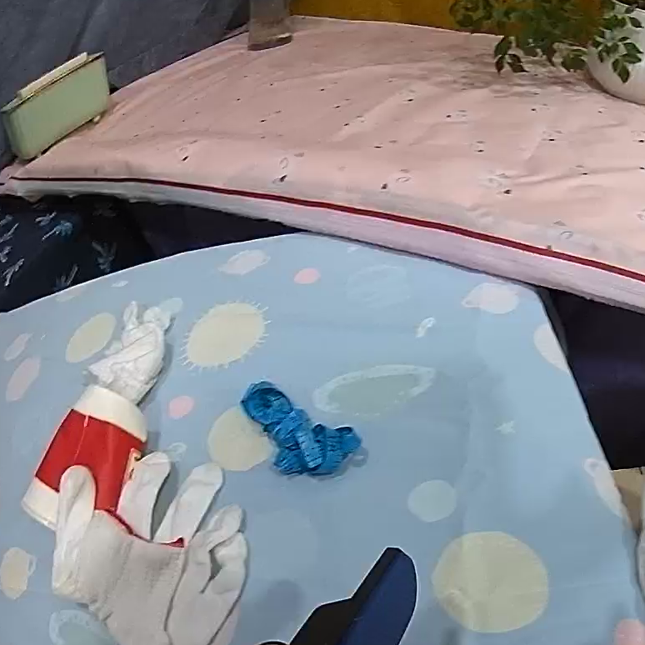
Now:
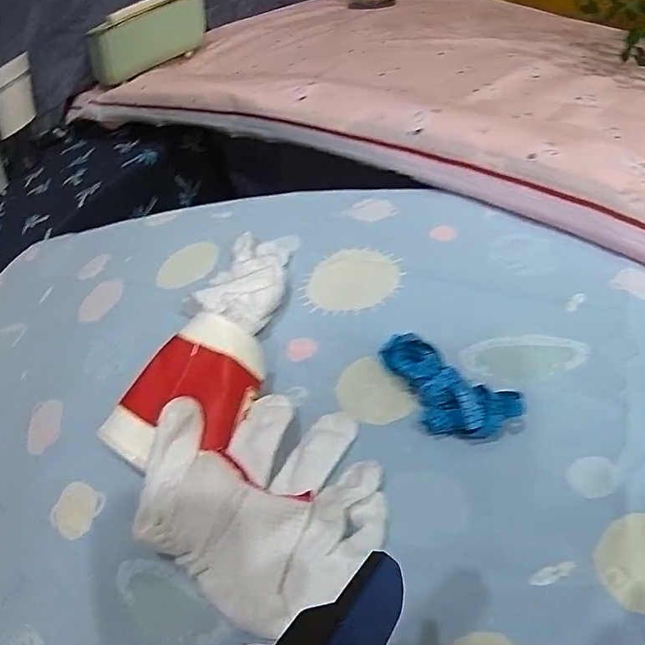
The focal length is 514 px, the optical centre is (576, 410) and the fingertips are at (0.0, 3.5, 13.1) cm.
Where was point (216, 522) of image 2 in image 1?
[112, 572]
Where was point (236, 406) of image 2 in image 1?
[122, 467]
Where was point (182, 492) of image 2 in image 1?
[83, 549]
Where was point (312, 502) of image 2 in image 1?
[185, 548]
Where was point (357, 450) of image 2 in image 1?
[224, 496]
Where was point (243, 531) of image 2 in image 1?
[133, 578]
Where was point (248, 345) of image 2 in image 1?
[129, 411]
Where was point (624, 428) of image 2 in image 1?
[464, 448]
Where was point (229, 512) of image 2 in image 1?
[120, 562]
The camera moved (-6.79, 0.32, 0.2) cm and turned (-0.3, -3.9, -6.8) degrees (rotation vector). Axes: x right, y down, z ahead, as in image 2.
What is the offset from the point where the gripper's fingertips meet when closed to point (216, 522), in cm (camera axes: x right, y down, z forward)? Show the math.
In image 1: (112, 572)
Lens distortion: too large to triangulate
Depth by eye ≈ 17.3 cm
Right of the camera ≈ -15.0 cm
Down from the camera ≈ 4.7 cm
From the fingertips = (right, down, depth) - fingertips = (-15.0, 4.7, 17.3) - (0.0, 3.5, 13.1) = (-15.0, 1.2, 4.2) cm
Between the fingers? no
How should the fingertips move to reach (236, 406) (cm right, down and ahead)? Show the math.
In image 1: (122, 467)
Lens distortion: too large to triangulate
Depth by eye ≈ 20.4 cm
Right of the camera ≈ -16.0 cm
Down from the camera ≈ -0.2 cm
From the fingertips = (right, down, depth) - fingertips = (-16.0, -0.2, 20.4) - (0.0, 3.5, 13.1) = (-16.0, -3.7, 7.3) cm
Between the fingers? no
